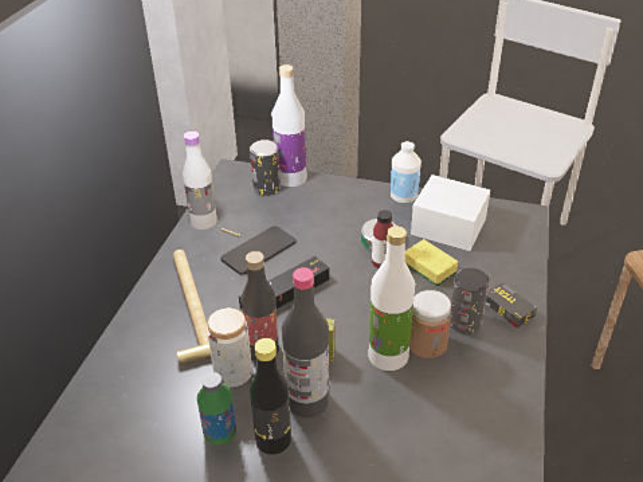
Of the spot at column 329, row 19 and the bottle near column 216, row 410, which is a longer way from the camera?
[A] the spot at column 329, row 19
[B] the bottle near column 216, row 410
A
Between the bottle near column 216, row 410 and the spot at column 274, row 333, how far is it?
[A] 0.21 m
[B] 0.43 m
A
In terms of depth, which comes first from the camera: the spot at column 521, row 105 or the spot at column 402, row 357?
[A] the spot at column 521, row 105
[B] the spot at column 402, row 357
B
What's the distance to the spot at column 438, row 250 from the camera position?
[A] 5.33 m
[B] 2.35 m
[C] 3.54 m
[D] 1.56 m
D
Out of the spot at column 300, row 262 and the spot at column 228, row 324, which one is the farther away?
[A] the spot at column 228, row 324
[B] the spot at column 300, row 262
B
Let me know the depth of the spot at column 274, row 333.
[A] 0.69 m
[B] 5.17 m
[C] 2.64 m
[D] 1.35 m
D
